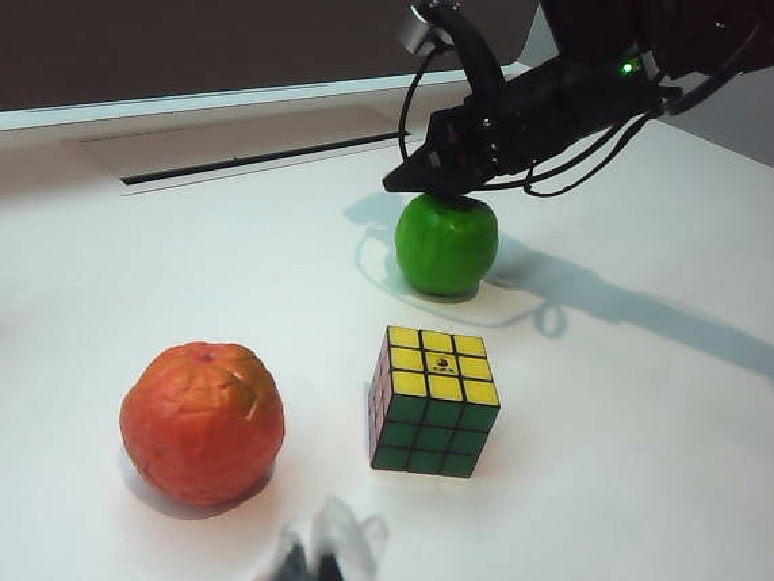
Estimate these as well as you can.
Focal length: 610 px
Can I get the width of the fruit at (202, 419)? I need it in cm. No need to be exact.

7 cm

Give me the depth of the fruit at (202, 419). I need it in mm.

261 mm

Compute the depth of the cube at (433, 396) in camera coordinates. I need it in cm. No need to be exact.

31 cm

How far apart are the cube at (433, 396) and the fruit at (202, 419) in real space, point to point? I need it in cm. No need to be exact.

11 cm

